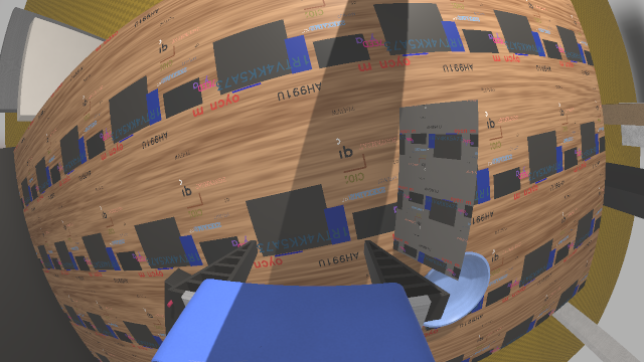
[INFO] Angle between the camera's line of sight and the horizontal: 81°
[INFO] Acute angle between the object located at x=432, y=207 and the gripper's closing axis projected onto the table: 90°
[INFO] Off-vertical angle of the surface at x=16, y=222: 0°
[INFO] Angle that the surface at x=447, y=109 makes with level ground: 62°
